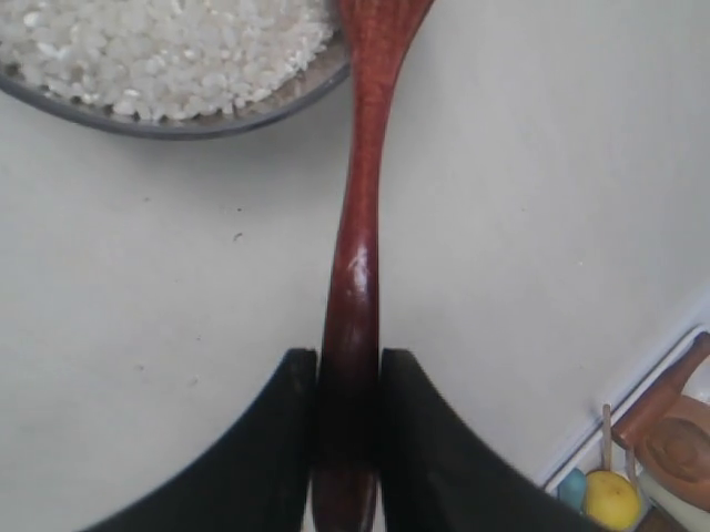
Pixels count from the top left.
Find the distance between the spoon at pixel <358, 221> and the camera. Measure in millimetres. 119
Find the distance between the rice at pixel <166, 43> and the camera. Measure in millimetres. 133
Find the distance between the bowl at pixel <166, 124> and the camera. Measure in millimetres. 138
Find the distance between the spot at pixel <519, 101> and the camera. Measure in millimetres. 294
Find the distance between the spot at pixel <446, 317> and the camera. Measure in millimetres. 348
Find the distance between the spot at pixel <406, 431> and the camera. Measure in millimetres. 84
